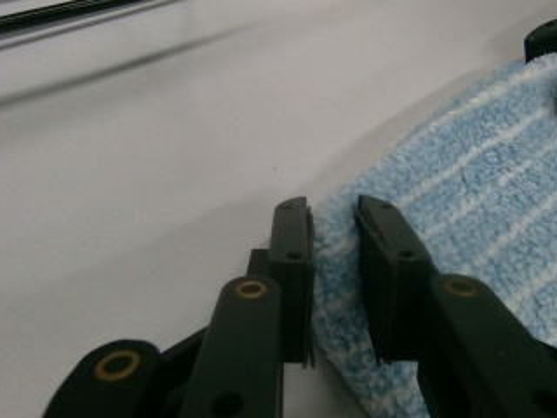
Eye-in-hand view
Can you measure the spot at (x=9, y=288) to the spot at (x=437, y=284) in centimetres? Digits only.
10.0
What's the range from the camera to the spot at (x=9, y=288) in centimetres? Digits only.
9.5
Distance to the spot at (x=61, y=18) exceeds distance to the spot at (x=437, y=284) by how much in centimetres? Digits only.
6.3
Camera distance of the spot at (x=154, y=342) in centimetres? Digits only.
9.7
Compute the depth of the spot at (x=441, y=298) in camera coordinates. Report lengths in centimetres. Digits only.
6.4
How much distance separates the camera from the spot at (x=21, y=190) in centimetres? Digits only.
10.6
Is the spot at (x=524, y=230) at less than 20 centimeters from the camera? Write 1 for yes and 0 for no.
1
